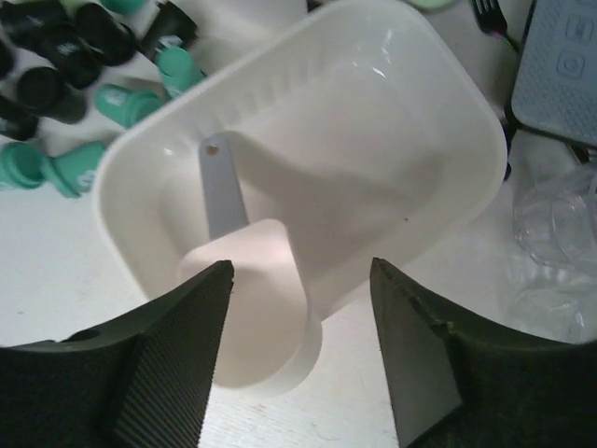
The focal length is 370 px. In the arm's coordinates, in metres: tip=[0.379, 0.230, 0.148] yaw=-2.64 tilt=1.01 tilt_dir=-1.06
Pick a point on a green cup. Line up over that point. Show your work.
Green cup: at (123, 105)
Spot straight below the gripper: (293, 271)
Error right in the picture ≈ -0.126 m
Error up in the picture ≈ 0.120 m
Picture right, in the arm's axes = (cos(yaw), sin(yaw)) = (cos(-2.64), sin(-2.64)) = (-0.877, -0.481)
Picture up, in the arm's axes = (-sin(yaw), cos(yaw)) = (0.481, -0.877)
Move = error right × picture right + error up × picture up = -0.126 × (-0.877, -0.481) + 0.120 × (0.481, -0.877) = (0.168, -0.045) m
New position = tip + move = (0.379, 0.230) + (0.168, -0.045) = (0.547, 0.185) m
Length of the move = √(0.168² + (-0.045)²) = 0.174 m
Lined up already (within 0.02 m)? 0.174 ≥ 0.02, so no
